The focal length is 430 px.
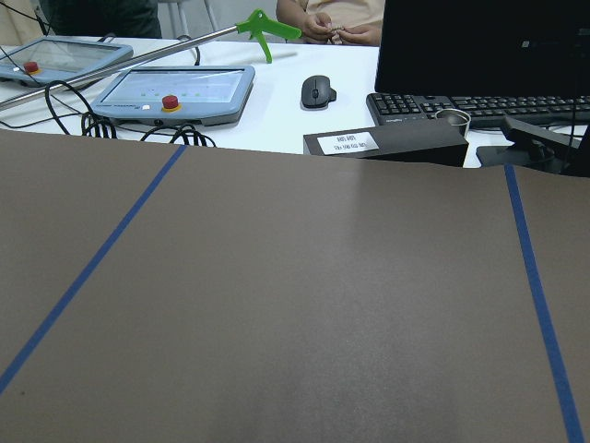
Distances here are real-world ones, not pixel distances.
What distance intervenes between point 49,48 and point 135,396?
3.492 ft

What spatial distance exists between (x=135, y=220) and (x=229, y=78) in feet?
1.72

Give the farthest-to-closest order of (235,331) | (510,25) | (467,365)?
(510,25) → (235,331) → (467,365)

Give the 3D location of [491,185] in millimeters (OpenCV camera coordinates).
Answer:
(222, -39, 480)

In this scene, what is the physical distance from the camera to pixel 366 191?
47.7 cm

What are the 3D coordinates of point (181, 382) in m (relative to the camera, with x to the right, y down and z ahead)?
(-0.084, 0.120, 0.314)

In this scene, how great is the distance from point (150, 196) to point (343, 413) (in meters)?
0.32

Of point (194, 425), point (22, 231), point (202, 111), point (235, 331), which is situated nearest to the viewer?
point (194, 425)

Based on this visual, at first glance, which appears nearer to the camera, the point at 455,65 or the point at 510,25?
the point at 510,25

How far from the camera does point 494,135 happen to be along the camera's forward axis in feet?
2.45

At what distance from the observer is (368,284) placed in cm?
37.8

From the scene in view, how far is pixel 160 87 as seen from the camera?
86.5 centimetres

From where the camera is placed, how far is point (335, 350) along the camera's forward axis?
0.33 meters

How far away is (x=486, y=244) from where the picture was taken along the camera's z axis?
41.2 cm

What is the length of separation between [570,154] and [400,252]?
359 millimetres

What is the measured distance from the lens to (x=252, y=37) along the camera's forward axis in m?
0.99

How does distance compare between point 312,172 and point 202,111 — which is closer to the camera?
point 312,172

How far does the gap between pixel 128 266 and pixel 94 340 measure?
3.17 inches

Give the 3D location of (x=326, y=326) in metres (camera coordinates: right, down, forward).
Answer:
(0.026, 0.087, 0.347)

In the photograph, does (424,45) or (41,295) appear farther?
(424,45)

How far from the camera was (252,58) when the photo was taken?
1045 millimetres

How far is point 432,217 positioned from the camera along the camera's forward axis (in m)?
0.44
